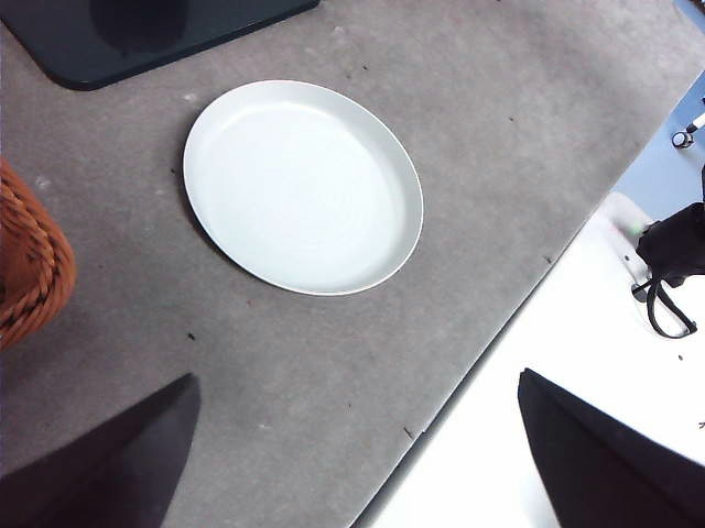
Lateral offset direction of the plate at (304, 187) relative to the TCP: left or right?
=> Left.
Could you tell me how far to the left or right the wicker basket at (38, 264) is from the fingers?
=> Left by 15.9 cm.
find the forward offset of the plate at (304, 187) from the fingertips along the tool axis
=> Roughly 28.3 cm.
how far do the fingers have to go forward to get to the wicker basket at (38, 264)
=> Roughly 12.5 cm.
